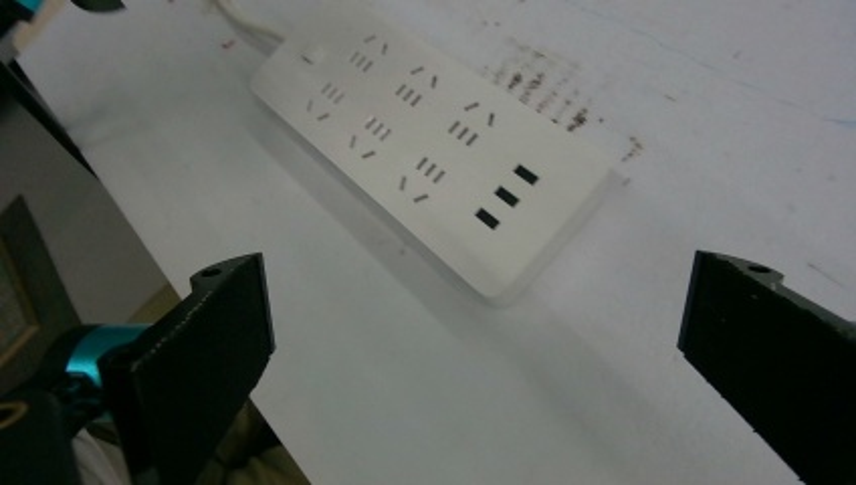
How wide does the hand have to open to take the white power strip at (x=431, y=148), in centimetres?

8.4 cm

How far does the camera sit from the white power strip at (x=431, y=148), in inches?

9.0 in

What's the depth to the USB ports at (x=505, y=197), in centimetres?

20.9 cm

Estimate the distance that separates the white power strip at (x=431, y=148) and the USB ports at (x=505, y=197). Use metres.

0.049 m

